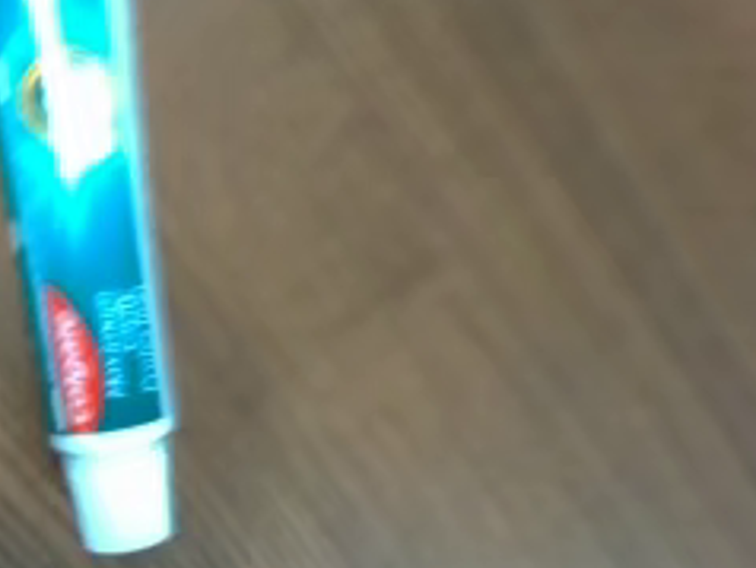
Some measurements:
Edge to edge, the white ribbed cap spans 1.7 cm.
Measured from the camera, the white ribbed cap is 17.5 cm away.
